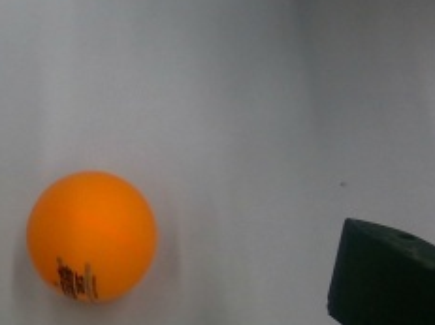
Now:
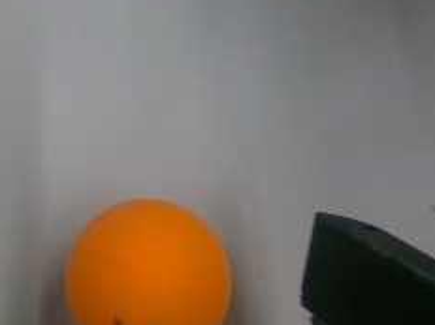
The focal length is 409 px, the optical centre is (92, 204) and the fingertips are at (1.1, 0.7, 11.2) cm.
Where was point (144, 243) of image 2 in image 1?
[81, 199]
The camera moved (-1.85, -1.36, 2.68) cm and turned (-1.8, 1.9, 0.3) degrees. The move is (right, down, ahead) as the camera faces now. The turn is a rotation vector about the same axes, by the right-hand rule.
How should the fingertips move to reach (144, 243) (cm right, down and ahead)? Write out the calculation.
Match in image 1: (81, 199)
Lens distortion: small
Corrected for the turn = (81, 199) rotated by (1.8, -1.9, -0.3) degrees = (67, 186)
Parallax in x = 67 - 144 = -77 px
Pixels from centre = 67 - 92 = -25 px
Depth = (focal length * move right - pixels from centre * move ahead) / parallax = (409 * (-1.85) - (-25) * 2.68) / (-77) = (-756.65 - (-67)) / (-77) = -689.65 / (-77) = 9.0 cm
Right of the camera = (x - centre x) * depth / focal length = (144 - 92) * 9.0 / 409 = 1.1 cm
Down from the camera = (y - centre y) * depth / focal length = (243 - 204) * 9.0 / 409 = 0.9 cm
Offset = (right, down, depth) - fingertips = (1.1, 0.9, 9.0) - (1.1, 0.7, 11.2) = (0.0, 0.2, -2.2) cm
Between the fingers? yes
